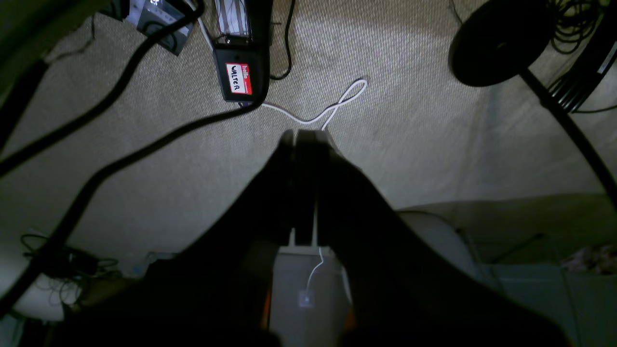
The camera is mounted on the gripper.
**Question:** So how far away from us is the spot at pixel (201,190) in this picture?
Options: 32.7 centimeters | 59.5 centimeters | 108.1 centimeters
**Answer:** 108.1 centimeters

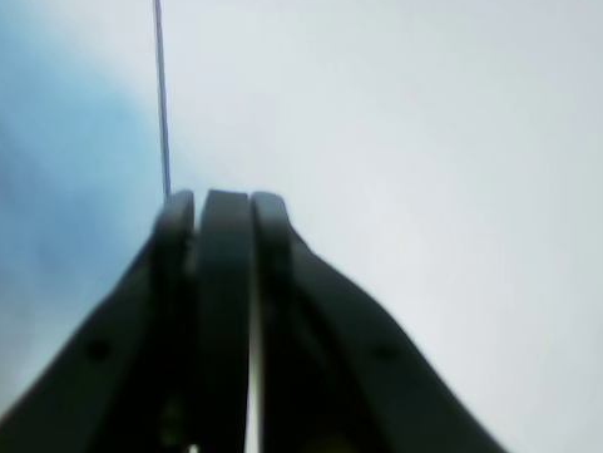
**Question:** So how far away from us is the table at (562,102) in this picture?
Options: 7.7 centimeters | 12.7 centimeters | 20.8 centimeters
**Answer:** 20.8 centimeters

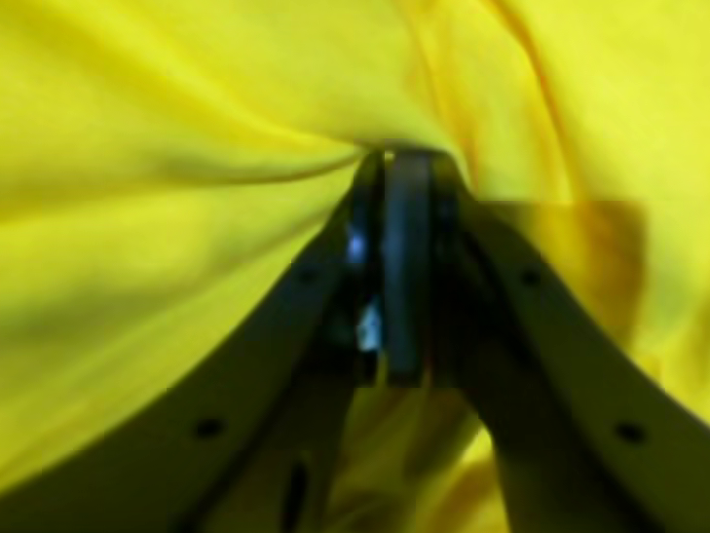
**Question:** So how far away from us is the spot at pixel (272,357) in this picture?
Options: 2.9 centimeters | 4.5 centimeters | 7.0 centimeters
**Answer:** 7.0 centimeters

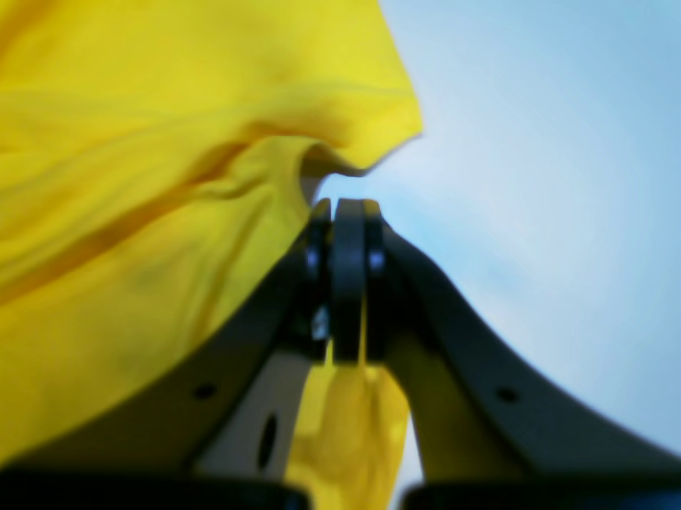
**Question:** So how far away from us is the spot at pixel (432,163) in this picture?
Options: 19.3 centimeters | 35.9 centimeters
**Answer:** 19.3 centimeters

